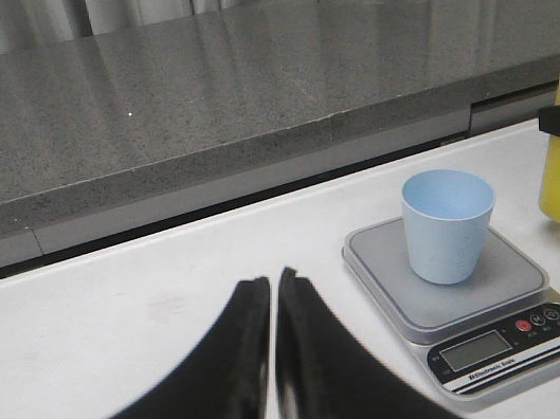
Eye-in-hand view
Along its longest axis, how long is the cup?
10.1 cm
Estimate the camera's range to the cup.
41.1 cm
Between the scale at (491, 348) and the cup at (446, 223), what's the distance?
10.9 cm
